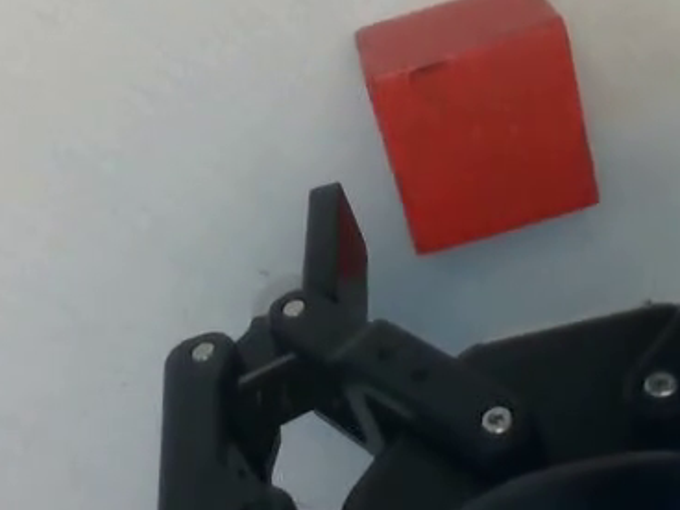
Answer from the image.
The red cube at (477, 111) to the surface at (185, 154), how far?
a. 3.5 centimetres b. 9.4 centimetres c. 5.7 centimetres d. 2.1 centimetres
b. 9.4 centimetres
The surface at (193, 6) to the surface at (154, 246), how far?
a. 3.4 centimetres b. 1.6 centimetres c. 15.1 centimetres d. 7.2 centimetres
d. 7.2 centimetres
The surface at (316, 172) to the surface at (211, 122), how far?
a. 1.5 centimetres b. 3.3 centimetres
b. 3.3 centimetres
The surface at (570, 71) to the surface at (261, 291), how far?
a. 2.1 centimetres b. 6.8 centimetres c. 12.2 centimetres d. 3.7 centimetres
c. 12.2 centimetres
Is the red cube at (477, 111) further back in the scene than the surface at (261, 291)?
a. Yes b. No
b. No
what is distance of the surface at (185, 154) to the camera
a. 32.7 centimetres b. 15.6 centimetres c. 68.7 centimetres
a. 32.7 centimetres
